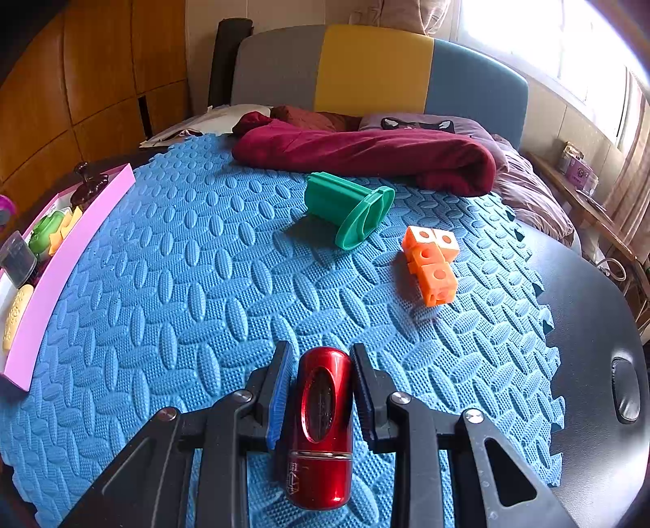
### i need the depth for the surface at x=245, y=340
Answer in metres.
Somewhere near 0.131 m.

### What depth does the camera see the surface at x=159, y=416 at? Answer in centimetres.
6.1 cm from the camera.

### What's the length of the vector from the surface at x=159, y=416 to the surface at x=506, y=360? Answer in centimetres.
19.2 cm or so.

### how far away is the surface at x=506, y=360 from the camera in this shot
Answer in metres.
Close to 0.128 m.

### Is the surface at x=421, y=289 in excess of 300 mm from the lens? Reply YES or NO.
NO

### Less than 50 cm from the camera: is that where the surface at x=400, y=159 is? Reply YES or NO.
YES

